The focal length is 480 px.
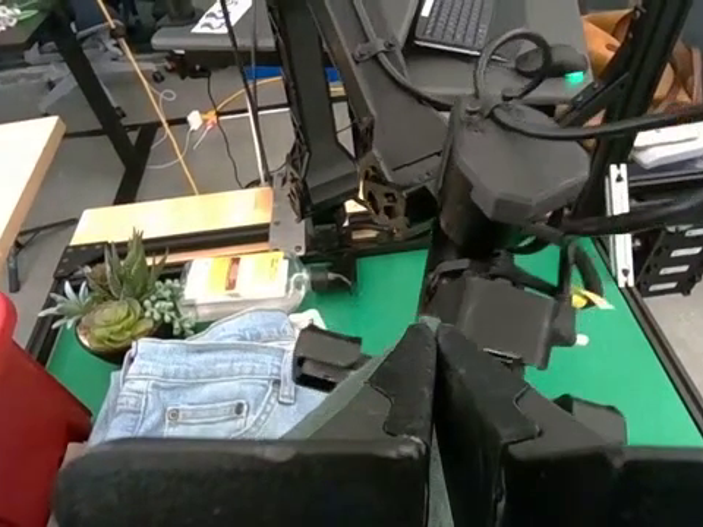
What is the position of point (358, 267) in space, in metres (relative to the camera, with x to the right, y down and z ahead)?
(0.010, 0.005, 0.642)

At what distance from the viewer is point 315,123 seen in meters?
0.51

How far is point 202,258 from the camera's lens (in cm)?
61.8

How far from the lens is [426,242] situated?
0.65m

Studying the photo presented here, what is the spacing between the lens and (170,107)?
8.375 feet

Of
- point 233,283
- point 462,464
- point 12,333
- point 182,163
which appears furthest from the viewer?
point 182,163

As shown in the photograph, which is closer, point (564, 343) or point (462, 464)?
point (462, 464)

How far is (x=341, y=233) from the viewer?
0.63 metres

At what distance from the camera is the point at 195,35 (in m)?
0.85

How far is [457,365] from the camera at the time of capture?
8.2cm

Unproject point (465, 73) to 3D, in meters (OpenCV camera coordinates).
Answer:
(0.202, -0.336, 0.831)

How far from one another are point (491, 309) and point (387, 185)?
0.14 m

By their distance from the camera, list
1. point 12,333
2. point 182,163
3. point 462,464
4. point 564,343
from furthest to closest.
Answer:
point 182,163 → point 12,333 → point 564,343 → point 462,464

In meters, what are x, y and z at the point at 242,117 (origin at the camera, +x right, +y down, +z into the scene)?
(-0.551, -0.740, 2.442)

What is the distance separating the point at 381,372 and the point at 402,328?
1.642 ft

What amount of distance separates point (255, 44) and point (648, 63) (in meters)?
0.59

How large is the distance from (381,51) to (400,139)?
0.209ft

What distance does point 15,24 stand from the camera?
154.5 cm

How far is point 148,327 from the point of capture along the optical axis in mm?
539

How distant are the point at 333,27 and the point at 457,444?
0.32 m

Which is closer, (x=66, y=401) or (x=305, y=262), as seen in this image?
(x=66, y=401)

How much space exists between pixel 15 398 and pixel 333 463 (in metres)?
0.44

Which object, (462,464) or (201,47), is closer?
(462,464)
